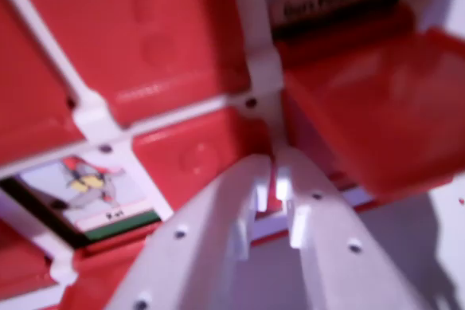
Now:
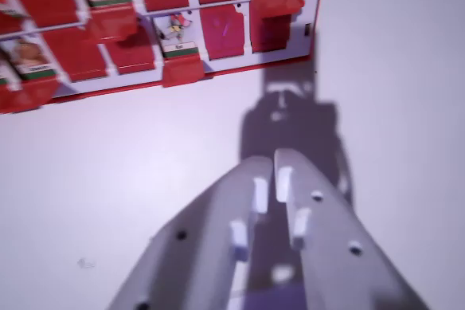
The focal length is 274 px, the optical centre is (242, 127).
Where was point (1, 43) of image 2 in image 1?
out of view
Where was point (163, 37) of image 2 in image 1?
[64, 205]
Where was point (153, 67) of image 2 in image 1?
[50, 282]
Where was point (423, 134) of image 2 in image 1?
out of view
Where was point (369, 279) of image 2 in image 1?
on the gripper
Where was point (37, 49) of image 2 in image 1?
out of view
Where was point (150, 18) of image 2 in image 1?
out of view
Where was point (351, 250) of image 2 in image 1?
on the gripper
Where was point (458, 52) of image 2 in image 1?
out of view
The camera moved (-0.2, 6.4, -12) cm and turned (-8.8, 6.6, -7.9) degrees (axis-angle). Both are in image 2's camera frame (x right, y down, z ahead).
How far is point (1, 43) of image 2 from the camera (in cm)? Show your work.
Match in image 1: out of view, so can't triangulate
Depth by eye ≈ 16.7 cm
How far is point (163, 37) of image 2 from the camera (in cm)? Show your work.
Match in image 1: (64, 205)
Lens distortion: small
Without the rotation = (64, 205) rotated by (8.8, -6.6, 7.9) degrees = (14, 137)
Parallax in x = 14 - 163 = -149 px
Pixels from centre = 14 - 242 = -228 px
Depth = (focal length * move right - pixels from centre * move ahead) / parallax = (274 * (-0.2) - (-228) * (-12)) / (-149) = (-54.8 - 2736) / (-149) = -2790.8 / (-149) = 18.7 cm
